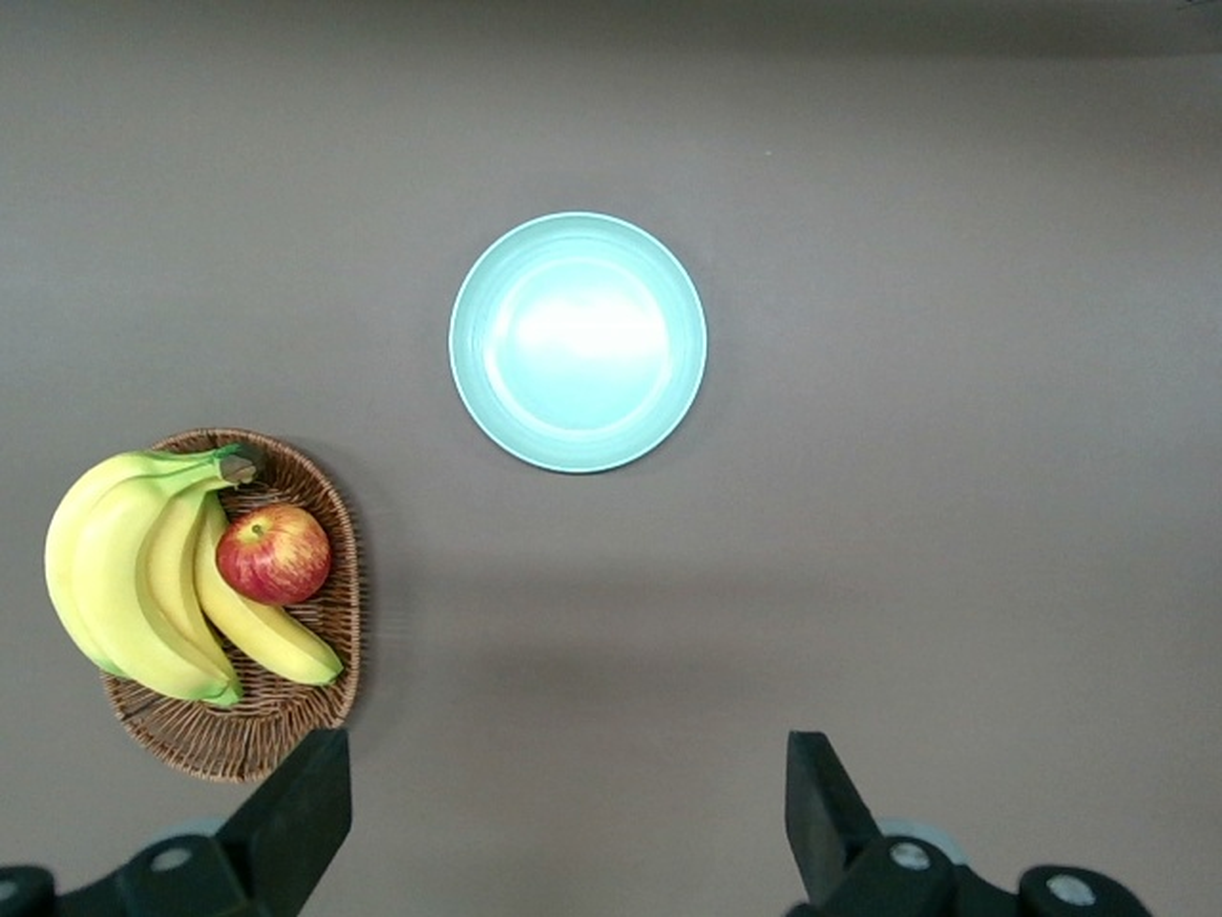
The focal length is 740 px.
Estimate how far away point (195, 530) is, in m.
0.53
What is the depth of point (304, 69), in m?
0.58
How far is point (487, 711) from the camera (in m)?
0.61
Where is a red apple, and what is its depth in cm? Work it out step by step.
Position in the image: (273, 553)
Edges: (263, 506), (283, 602)
Span in the image = sqrt((283 - 263)^2 + (602 - 506)^2) = 98 px
True span: about 7.2 cm
Distance from the camera = focal length * true span / span in the image = 740 * 7.2 / 98 = 54.4 cm
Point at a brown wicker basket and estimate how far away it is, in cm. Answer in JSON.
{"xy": [235, 744], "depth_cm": 59.4}
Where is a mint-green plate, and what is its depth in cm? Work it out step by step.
Position in the image: (579, 342)
Edges: (577, 213), (577, 472)
Span in the image = 472 - 213 = 259 px
True span: about 19.9 cm
Distance from the camera = focal length * true span / span in the image = 740 * 19.9 / 259 = 56.9 cm
